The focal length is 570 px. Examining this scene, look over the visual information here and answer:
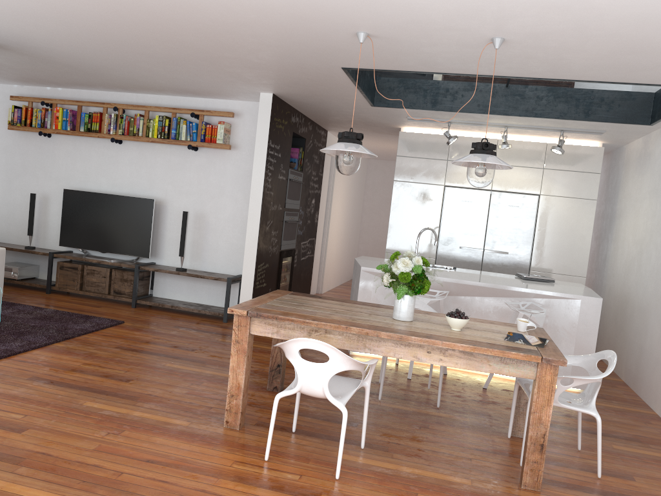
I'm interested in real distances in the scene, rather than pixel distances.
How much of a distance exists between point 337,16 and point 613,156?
525 cm

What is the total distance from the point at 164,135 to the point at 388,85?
2644mm

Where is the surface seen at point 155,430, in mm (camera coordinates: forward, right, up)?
(3308, -1013, -1054)

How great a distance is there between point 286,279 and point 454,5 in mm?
4679

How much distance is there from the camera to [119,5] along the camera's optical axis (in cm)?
361

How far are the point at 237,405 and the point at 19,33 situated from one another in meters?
3.52

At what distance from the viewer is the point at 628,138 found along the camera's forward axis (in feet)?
20.6

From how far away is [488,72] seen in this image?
4.23 metres

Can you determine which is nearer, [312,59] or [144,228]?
[312,59]

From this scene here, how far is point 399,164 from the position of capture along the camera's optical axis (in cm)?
719

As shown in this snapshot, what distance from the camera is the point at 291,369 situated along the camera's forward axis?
483 cm

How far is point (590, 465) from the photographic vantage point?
3499 millimetres

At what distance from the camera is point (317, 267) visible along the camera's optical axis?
361 inches

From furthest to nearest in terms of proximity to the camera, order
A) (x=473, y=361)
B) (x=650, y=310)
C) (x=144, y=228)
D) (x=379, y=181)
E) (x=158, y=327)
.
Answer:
(x=379, y=181)
(x=144, y=228)
(x=158, y=327)
(x=650, y=310)
(x=473, y=361)

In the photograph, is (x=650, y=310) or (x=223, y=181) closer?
(x=650, y=310)

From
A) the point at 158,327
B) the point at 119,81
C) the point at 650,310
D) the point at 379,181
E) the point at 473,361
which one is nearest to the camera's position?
the point at 473,361

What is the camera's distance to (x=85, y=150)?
7.09m

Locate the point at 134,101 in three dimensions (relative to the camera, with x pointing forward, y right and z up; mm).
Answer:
(6914, -2366, 1774)

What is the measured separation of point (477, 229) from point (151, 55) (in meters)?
4.20

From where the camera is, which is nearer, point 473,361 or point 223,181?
point 473,361

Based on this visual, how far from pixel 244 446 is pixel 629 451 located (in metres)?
2.55

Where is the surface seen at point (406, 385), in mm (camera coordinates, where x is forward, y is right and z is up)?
(4727, 626, -1138)

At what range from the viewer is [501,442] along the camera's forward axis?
3708mm
